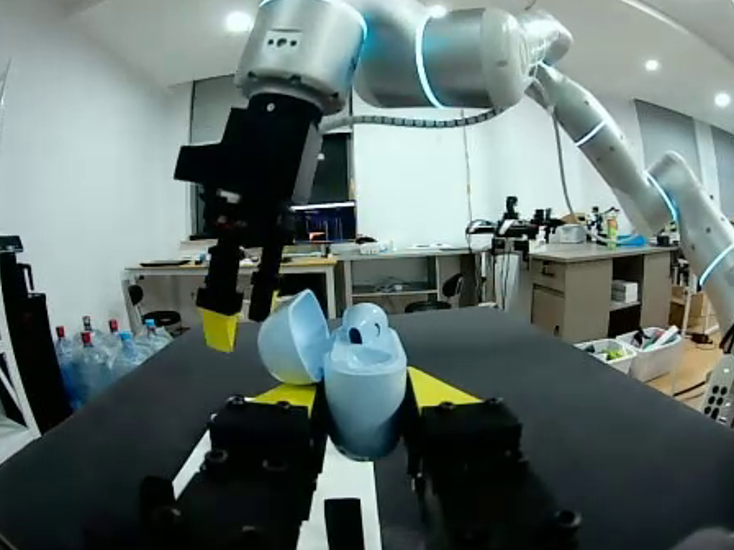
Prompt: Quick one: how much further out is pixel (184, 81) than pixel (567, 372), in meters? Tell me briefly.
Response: 2.22 metres farther.

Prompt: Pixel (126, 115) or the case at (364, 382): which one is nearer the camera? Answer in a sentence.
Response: The case at (364, 382) is closer to the camera.

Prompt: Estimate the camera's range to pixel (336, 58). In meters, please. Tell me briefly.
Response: Around 0.22 metres.

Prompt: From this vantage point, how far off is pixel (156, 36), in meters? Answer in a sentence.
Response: It's about 1.72 metres away.

